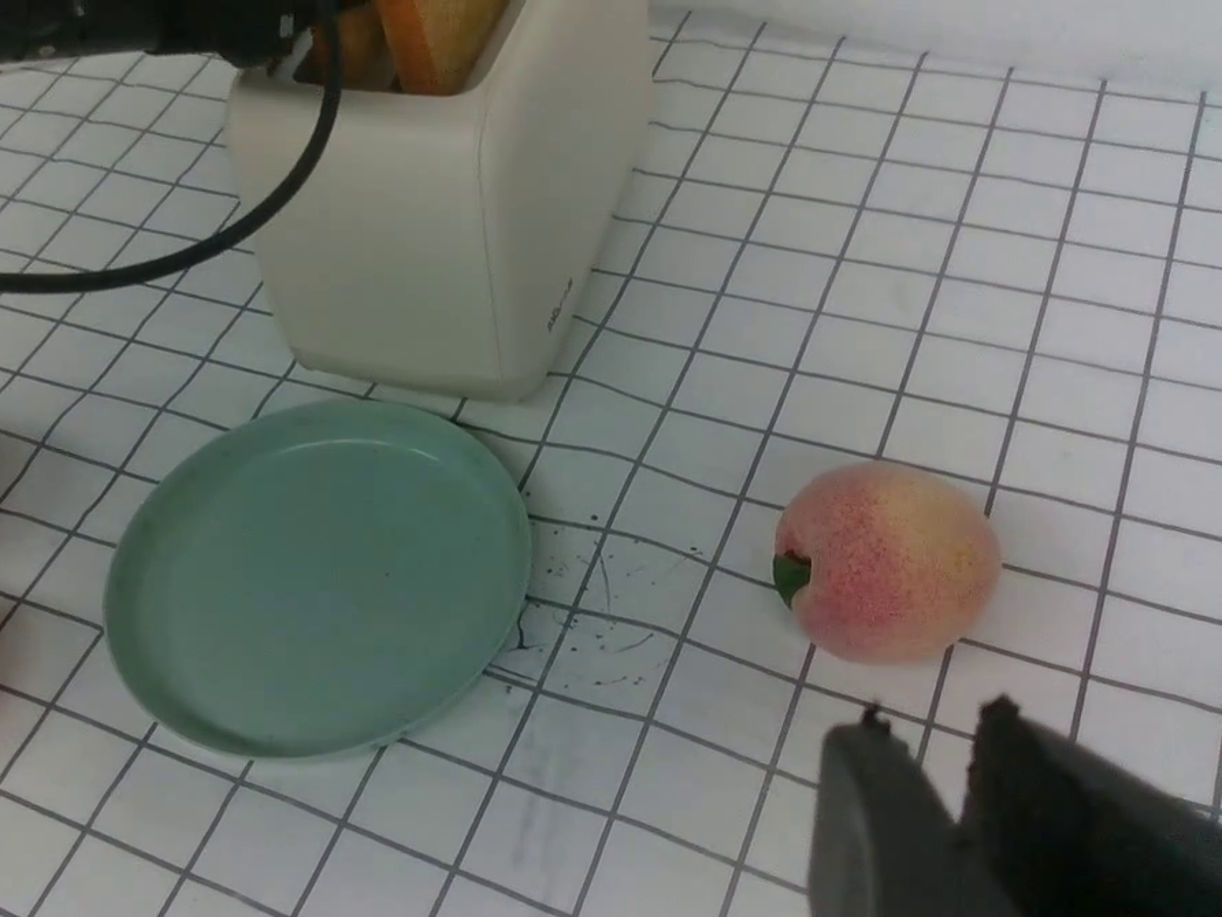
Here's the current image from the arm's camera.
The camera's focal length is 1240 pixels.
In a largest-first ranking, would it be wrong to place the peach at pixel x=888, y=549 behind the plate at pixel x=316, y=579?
No.

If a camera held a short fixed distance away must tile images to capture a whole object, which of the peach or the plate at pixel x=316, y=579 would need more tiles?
The plate.

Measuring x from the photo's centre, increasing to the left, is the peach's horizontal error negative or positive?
Negative.

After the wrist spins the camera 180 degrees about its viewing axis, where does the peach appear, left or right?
Left.

